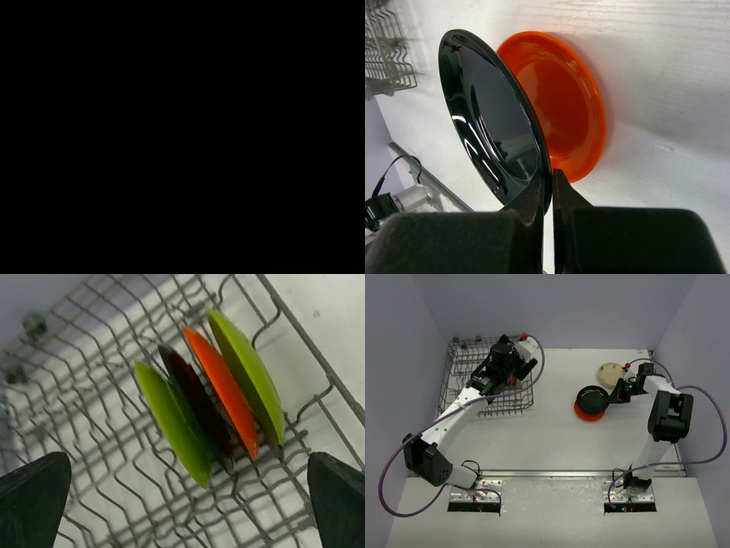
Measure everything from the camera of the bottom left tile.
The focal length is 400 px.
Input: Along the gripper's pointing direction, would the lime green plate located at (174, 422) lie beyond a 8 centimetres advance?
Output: yes
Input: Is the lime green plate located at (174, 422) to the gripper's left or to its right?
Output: left
